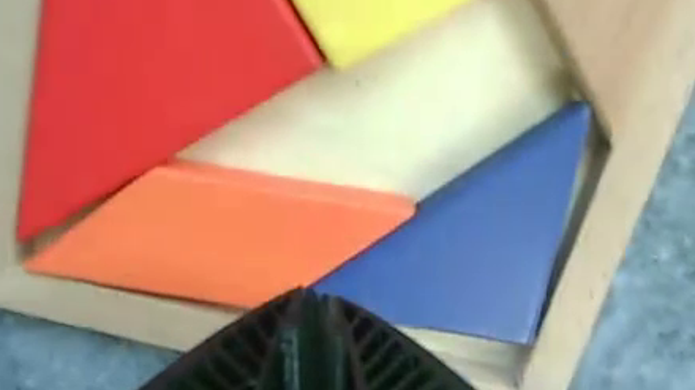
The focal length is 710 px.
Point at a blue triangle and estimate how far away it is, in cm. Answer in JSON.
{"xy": [465, 269], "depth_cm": 13.4}
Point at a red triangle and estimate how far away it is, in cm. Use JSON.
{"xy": [171, 29], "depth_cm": 12.1}
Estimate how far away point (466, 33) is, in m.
0.126
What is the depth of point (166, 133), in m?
0.127
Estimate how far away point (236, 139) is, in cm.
13.4
